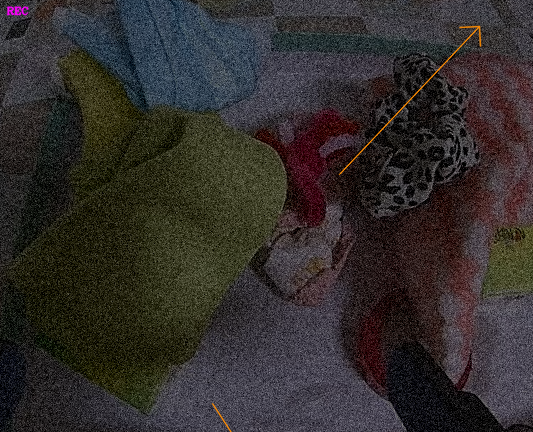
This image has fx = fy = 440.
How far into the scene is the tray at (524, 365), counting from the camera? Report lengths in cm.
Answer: Roughly 18.7 centimetres.
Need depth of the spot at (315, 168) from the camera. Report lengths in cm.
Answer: Roughly 18.5 centimetres.
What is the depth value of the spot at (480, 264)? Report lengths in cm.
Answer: Roughly 14.8 centimetres.
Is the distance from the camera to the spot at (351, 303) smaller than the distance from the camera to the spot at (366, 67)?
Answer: Yes.
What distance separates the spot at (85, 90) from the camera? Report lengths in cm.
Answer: Roughly 17.7 centimetres.
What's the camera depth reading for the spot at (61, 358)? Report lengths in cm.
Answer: Roughly 16.7 centimetres.
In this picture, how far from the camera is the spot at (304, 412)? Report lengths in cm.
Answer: Roughly 18.0 centimetres.
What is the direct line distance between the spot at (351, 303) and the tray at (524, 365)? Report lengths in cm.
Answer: Roughly 10.2 centimetres.
